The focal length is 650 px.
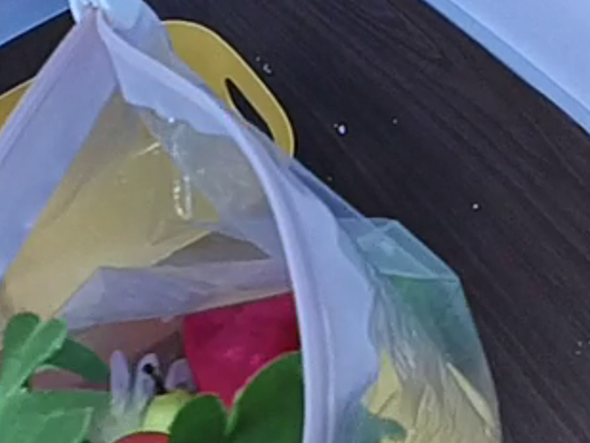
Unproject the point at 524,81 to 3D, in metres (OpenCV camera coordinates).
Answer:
(0.218, -0.131, 0.581)

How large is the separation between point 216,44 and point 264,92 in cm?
7.5

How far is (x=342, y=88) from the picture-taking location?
1.953 feet

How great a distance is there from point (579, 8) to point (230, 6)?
36.8 centimetres

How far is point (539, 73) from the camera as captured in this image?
0.585 meters

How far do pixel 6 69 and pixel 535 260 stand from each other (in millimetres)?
588

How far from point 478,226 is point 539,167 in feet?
0.274

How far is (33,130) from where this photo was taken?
11.1 centimetres

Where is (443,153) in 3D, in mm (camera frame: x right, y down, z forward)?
(128, -57, 544)

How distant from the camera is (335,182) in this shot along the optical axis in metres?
0.538

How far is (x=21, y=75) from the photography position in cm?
66.8

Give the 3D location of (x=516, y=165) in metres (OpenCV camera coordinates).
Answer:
(0.189, -0.047, 0.529)

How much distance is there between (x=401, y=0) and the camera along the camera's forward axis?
65.9 centimetres

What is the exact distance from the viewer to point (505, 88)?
1.888 ft

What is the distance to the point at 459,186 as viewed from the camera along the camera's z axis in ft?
1.719

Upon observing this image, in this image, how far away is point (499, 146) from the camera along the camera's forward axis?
54.2 centimetres
